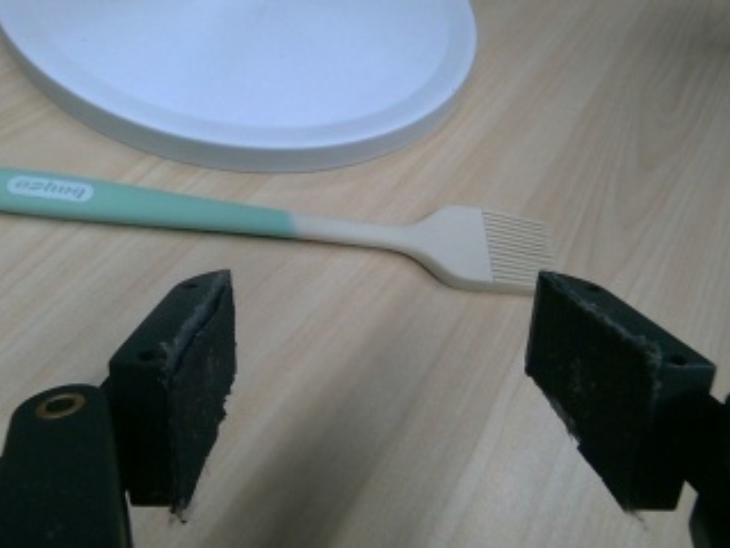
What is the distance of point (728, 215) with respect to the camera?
22.9cm

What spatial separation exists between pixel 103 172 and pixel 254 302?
70 mm

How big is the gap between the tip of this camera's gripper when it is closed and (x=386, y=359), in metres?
0.044

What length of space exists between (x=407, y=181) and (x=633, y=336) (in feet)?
0.422

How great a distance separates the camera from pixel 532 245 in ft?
0.605

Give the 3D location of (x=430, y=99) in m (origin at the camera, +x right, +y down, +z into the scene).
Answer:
(0.026, -0.072, 0.205)

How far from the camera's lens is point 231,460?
12.9 cm

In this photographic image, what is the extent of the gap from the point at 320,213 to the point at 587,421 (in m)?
0.115

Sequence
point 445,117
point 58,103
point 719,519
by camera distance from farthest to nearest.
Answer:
1. point 445,117
2. point 58,103
3. point 719,519

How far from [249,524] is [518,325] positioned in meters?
0.105

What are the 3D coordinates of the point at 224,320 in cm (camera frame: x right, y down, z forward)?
(-2.5, 0.8, 8.8)

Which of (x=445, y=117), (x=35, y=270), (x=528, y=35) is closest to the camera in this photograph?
(x=35, y=270)

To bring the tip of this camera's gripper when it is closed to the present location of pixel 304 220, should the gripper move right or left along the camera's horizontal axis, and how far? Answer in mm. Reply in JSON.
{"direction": "left", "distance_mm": 24}

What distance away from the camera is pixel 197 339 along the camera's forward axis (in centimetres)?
7.6

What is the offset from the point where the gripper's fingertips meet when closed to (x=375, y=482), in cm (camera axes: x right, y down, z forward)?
(-0.1, 4.9, 2.1)

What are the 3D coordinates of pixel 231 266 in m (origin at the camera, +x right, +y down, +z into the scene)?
(-0.043, -0.003, 0.156)

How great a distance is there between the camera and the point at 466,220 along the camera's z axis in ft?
0.591

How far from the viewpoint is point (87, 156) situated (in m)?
0.164

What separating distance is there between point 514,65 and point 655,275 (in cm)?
12.3

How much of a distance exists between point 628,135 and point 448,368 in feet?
0.531

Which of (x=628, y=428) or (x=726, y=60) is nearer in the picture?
(x=628, y=428)

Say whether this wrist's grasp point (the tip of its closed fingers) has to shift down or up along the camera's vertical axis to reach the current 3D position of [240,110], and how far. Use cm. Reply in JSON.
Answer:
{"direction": "up", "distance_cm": 6.7}

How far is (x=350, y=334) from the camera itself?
6.10 inches

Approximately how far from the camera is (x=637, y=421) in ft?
0.241

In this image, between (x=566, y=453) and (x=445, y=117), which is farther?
(x=445, y=117)

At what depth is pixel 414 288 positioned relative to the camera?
0.554 feet

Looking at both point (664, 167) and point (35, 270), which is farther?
point (664, 167)
